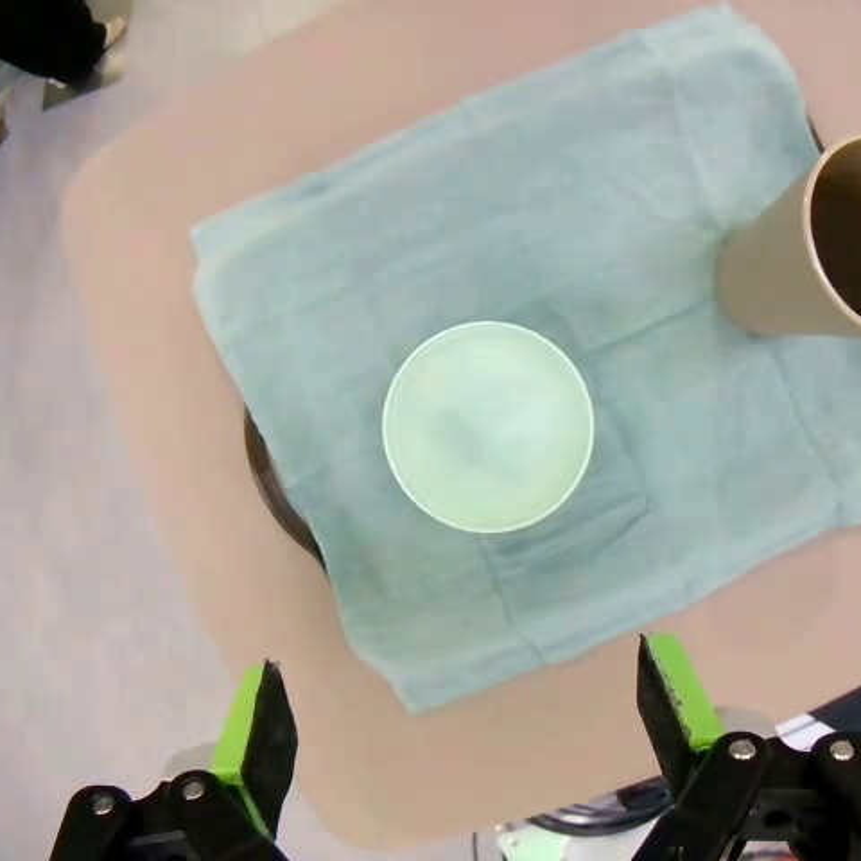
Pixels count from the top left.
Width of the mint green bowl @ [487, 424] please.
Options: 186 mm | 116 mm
116 mm
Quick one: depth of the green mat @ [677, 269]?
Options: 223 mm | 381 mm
381 mm
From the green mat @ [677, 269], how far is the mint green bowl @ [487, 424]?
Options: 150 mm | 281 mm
150 mm
